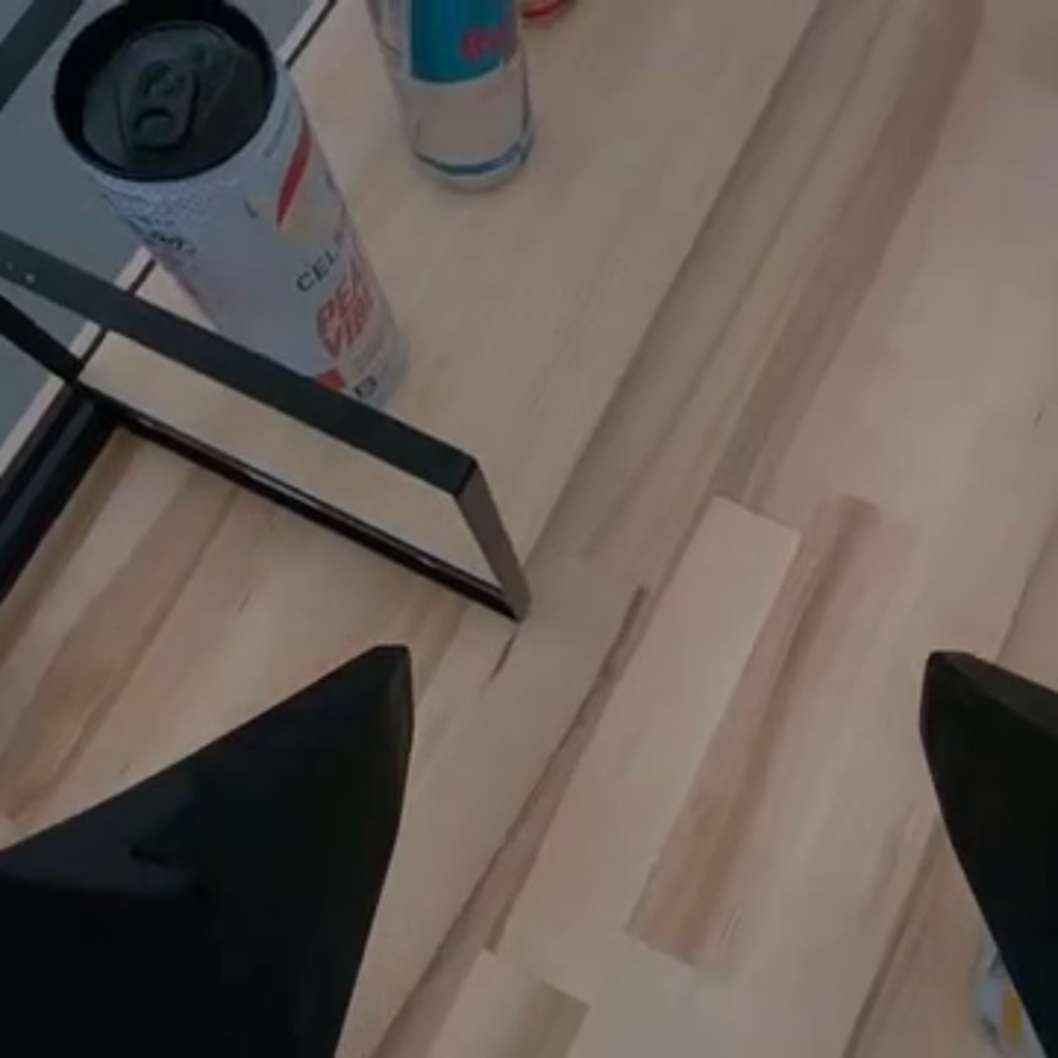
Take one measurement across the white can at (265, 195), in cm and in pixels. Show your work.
Physical size ≈ 5.2 cm
Opposite edges: (152, 252), (328, 164)
Apparent size = √((328 − 152)² + (252 − 164)²) = 197 px
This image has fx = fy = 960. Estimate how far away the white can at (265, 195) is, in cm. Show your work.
Depth = focal length × physical size / apparent size = 960 × 5.2 / 197 = 25.3 cm
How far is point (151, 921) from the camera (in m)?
0.052
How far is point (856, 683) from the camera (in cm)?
39.1
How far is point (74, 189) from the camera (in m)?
1.438
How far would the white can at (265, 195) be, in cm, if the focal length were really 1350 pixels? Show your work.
Depth = focal length × physical size / apparent size = 1350 × 5.2 / 197 = 35.6 cm
